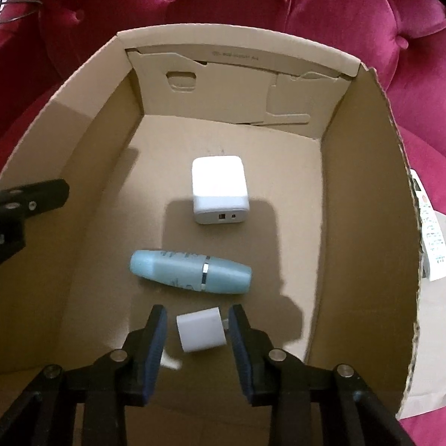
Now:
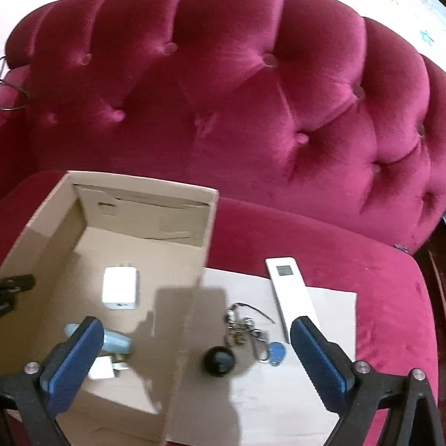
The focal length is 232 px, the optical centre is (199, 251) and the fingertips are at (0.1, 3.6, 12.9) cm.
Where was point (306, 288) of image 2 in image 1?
[434, 211]
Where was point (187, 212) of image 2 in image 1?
[312, 84]
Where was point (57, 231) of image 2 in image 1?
[102, 113]
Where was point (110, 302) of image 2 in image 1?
[209, 210]
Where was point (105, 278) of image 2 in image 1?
[193, 174]
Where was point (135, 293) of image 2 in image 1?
[247, 196]
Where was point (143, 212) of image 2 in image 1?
[244, 81]
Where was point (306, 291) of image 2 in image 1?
[434, 214]
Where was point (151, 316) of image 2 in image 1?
[272, 233]
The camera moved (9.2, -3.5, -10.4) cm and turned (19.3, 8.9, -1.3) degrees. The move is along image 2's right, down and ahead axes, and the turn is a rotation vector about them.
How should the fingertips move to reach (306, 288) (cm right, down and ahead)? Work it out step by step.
Same point in image 1: (434, 211)
Lens distortion: too large to triangulate
Depth ≈ 32.4 cm
Right of the camera ≈ 16.4 cm
Down from the camera ≈ 5.7 cm
From the fingertips = (right, down, depth) - fingertips = (16.4, 5.7, 32.4) - (0.1, 3.6, 12.9) = (16.3, 2.1, 19.5) cm
Between the fingers? no
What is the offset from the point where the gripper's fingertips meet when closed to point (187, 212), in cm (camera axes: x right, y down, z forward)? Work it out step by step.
Same point in image 1: (312, 84)
Lens distortion: too large to triangulate
Depth ≈ 30.2 cm
Right of the camera = (x - centre x) × depth / focal length = (187 - 199) × 30.2 / 232 = -1.6 cm
Down from the camera = (y - centre y) × depth / focal length = (212 - 251) × 30.2 / 232 = -5.1 cm
From the fingertips = (right, down, depth) - fingertips = (-1.6, -5.1, 30.2) - (0.1, 3.6, 12.9) = (-1.7, -8.7, 17.3) cm
Between the fingers? no
